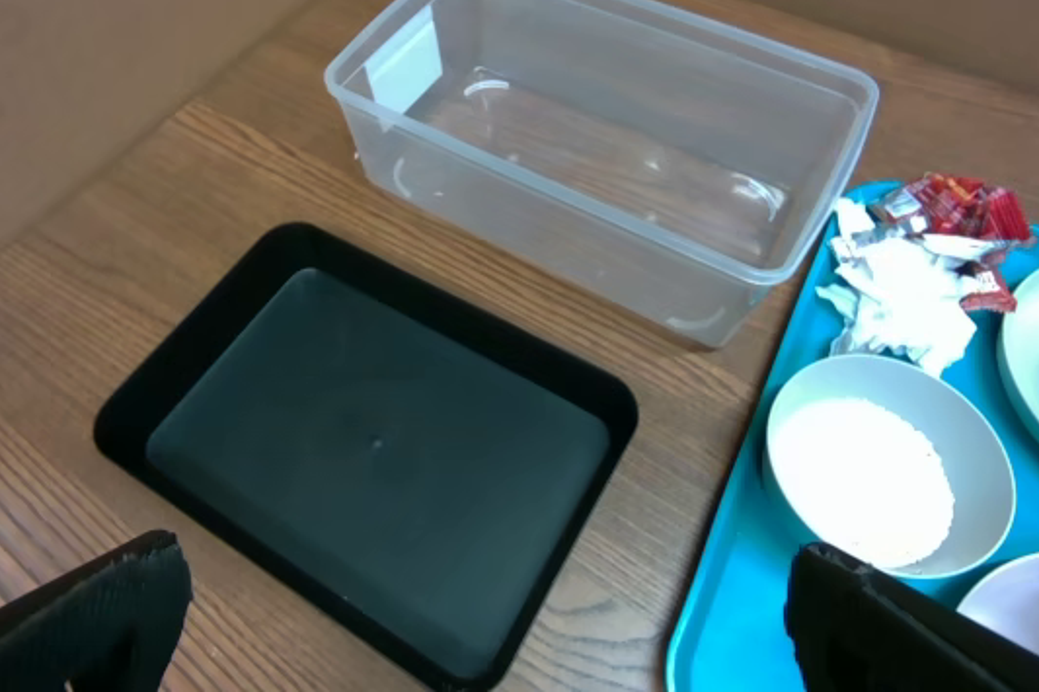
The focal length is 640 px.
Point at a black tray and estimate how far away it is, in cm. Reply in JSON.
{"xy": [384, 439], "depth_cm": 39.0}
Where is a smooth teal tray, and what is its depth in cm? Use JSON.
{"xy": [731, 653], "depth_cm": 32.5}
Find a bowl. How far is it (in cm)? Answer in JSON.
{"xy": [874, 379], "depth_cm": 36.0}
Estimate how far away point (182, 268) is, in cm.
46.1
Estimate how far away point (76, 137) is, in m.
0.484
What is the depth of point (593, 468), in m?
0.376
